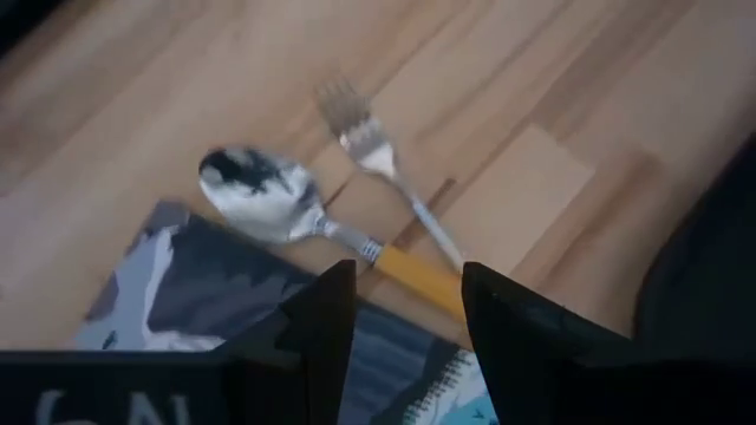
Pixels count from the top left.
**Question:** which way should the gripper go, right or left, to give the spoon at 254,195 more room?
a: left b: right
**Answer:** b

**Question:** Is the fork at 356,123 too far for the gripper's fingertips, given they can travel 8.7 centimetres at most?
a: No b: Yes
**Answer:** b

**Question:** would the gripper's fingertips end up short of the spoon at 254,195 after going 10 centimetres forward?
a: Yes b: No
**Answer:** b

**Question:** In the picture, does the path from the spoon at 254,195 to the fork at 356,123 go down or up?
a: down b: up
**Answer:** b

